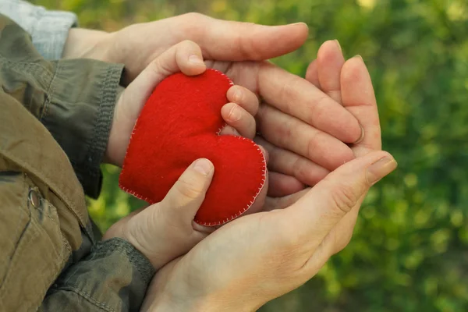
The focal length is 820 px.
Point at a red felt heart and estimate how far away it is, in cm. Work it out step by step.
Position in the image: (188, 141)
Endpoints: (152, 94), (242, 213)
Size in the image = √((242 − 152)² + (213 − 94)²) = 149 px
Physical size ≈ 8.2 cm
Depth = focal length × physical size / size in the image = 820 × 8.2 / 149 = 45.1 cm
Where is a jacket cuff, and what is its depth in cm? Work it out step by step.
Position in the image: (83, 115)
Endpoints: (81, 61), (86, 193)
Size in the image = √((86 − 81)² + (193 − 61)²) = 132 px
Physical size ≈ 7.9 cm
Depth = focal length × physical size / size in the image = 820 × 7.9 / 132 = 49.1 cm
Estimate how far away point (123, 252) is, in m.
0.448
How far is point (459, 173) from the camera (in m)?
0.598
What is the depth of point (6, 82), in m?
0.445
